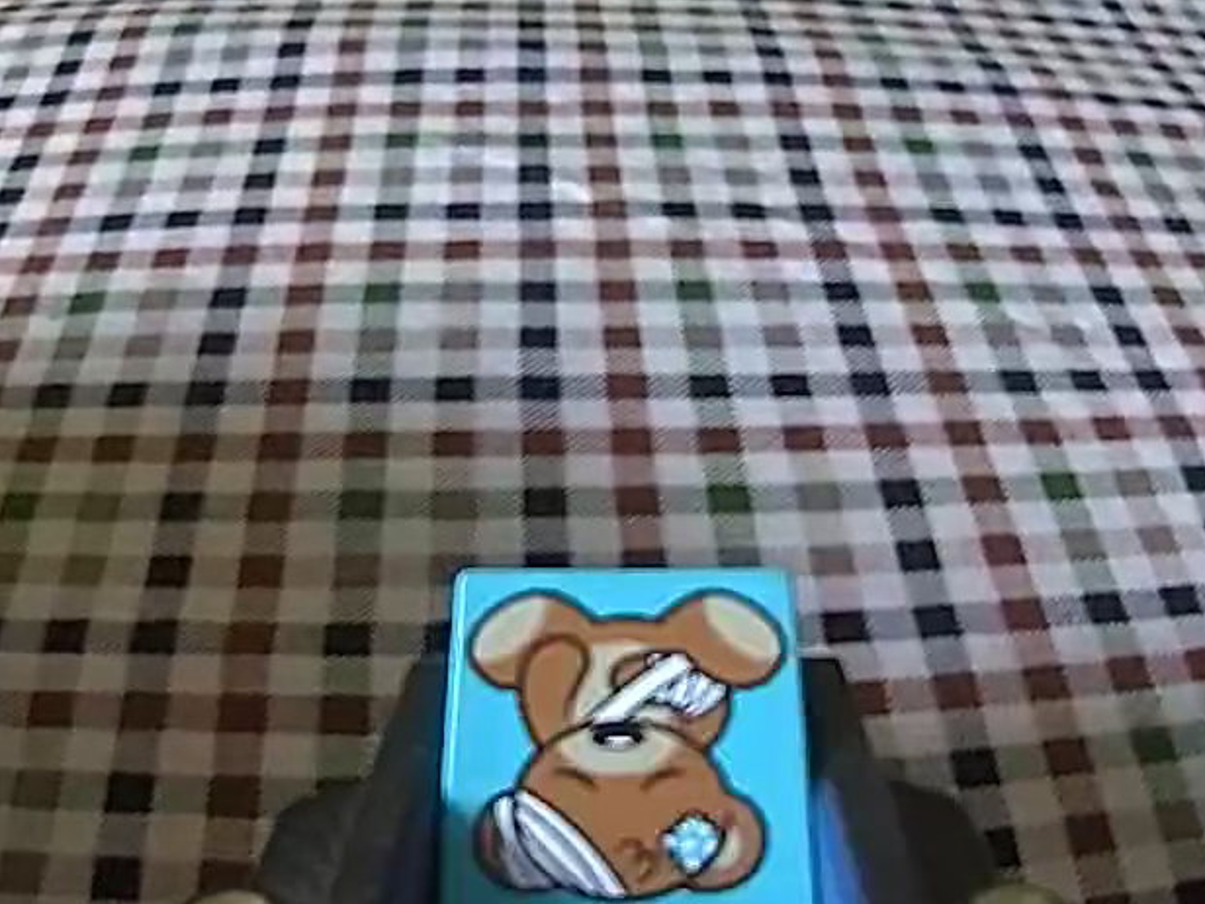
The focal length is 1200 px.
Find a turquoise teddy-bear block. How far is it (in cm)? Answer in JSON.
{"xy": [628, 863], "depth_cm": 9.3}
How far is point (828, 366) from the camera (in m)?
0.202
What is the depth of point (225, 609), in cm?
16.0
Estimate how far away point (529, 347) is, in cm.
20.1
